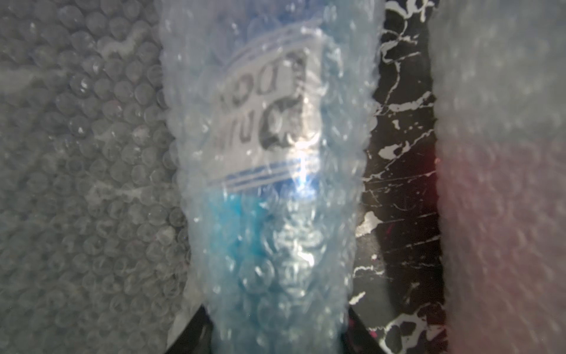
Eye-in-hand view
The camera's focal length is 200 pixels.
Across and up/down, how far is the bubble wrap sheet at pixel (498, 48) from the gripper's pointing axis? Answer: The gripper should go 67 millimeters to the right and 92 millimeters up.
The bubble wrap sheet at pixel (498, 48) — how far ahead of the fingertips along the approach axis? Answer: Something like 6 millimeters.
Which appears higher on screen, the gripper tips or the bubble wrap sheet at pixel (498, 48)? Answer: The bubble wrap sheet at pixel (498, 48) is higher in the image.
